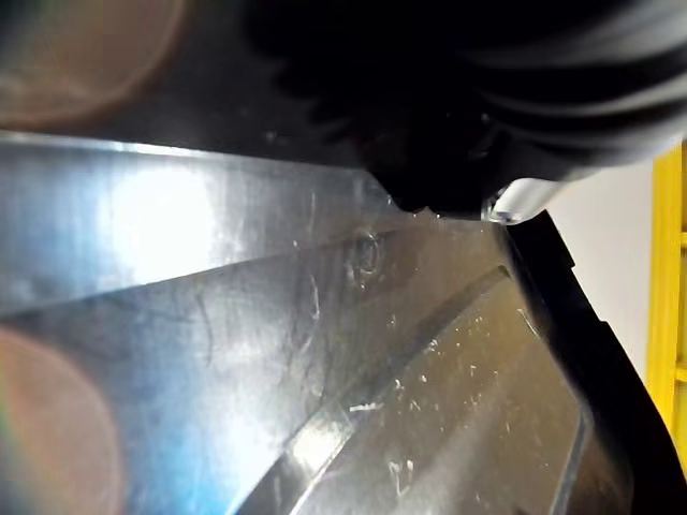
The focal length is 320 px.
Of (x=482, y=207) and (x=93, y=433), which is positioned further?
(x=482, y=207)

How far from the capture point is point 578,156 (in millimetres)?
93

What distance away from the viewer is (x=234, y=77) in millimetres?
91

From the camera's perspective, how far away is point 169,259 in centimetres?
7.9

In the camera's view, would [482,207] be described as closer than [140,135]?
No

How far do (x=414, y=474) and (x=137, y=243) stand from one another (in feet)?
0.386

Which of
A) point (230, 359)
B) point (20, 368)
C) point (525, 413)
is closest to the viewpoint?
point (20, 368)

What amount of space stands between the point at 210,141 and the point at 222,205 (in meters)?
0.019

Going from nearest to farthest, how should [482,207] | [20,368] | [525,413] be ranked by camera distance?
[20,368] < [482,207] < [525,413]

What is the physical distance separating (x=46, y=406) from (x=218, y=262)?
0.046 m

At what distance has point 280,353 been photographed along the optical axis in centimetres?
9.6

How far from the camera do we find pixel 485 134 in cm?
10.8

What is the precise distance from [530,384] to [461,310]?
0.252 ft

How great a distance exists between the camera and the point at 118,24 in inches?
2.60

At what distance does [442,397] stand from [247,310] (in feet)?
0.300

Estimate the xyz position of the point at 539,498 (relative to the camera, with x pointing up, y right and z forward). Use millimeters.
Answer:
(-123, 98, 170)

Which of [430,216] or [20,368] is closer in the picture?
[20,368]

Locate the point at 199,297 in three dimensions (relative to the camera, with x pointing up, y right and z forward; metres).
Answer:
(-0.008, -0.040, 0.084)

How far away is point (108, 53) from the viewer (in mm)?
67

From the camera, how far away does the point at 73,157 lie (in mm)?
68

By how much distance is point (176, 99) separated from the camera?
0.276ft

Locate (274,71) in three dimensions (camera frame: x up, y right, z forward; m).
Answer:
(0.054, -0.022, 0.088)

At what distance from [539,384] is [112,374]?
0.217 metres
